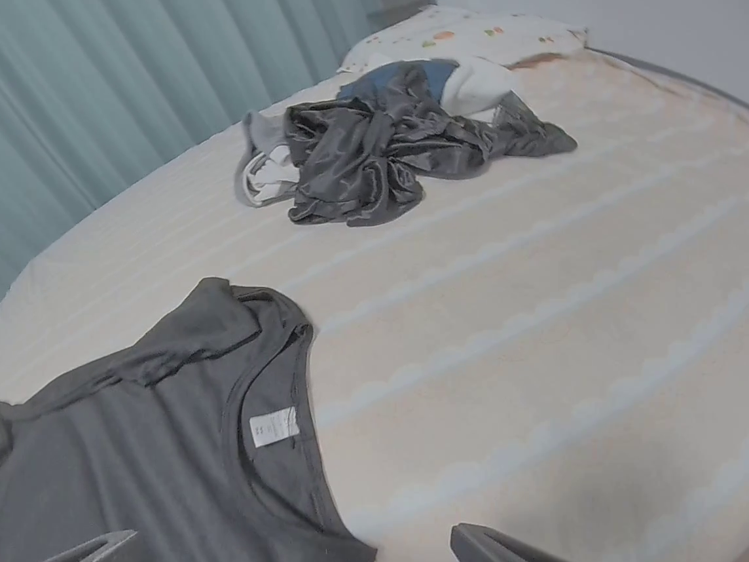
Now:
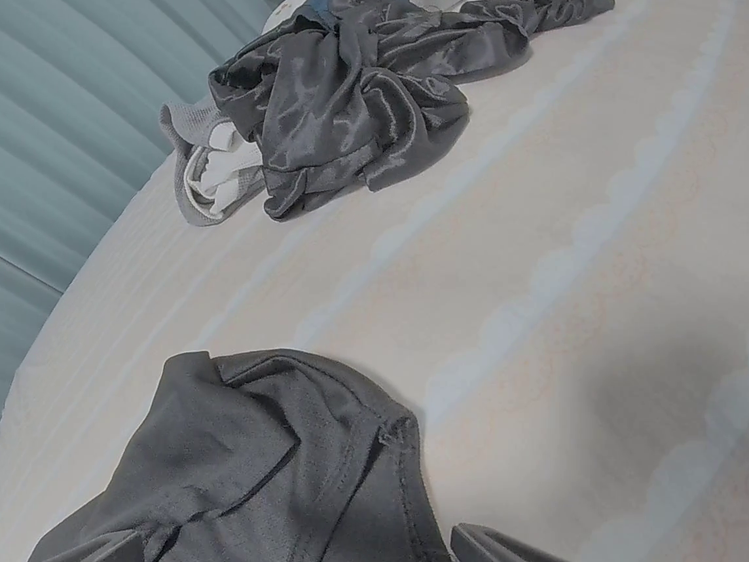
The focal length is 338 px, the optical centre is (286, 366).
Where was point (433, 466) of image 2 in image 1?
[313, 351]
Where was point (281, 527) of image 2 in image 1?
[239, 365]
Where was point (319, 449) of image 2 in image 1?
[269, 335]
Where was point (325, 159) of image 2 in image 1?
[329, 199]
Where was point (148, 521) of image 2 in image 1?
[167, 354]
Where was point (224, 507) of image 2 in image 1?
[212, 353]
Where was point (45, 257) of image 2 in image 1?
[90, 170]
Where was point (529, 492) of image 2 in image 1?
[345, 366]
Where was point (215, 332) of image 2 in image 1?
[233, 274]
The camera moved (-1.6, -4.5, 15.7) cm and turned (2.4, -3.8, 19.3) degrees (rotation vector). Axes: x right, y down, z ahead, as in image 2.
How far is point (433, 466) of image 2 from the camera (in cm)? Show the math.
In image 1: (313, 351)
Lens distortion: too large to triangulate
Depth by eye ≈ 10.9 cm
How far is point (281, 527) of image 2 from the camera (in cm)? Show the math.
In image 1: (239, 365)
Lens distortion: too large to triangulate
Depth by eye ≈ 13.2 cm
